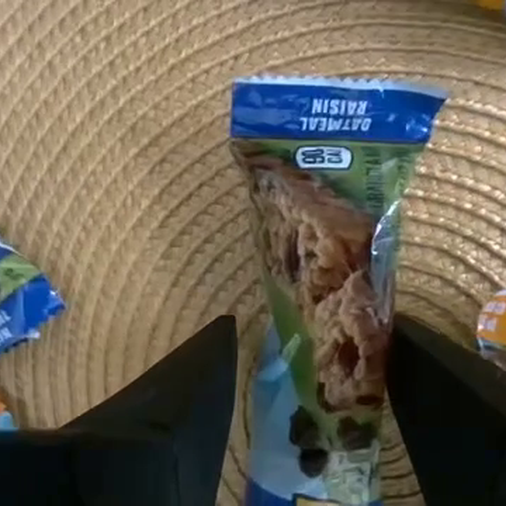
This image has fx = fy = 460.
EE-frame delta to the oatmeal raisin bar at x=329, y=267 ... right 0cm / up 2cm / back 1cm
